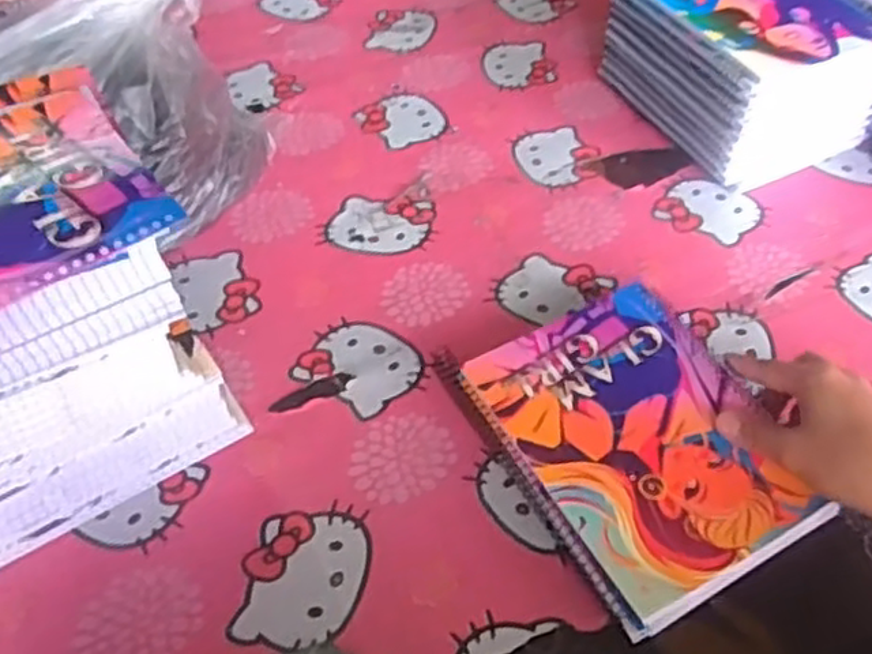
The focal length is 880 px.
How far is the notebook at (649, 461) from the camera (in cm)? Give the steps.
Opposite edges: (560, 318), (740, 579)
True size ~ 19.7 cm
Size in pixels = sqrt((740 - 560)**2 + (579 - 318)**2) = 317 px
Depth = focal length * true size / size in pixels = 880 * 19.7 / 317 = 54.7 cm
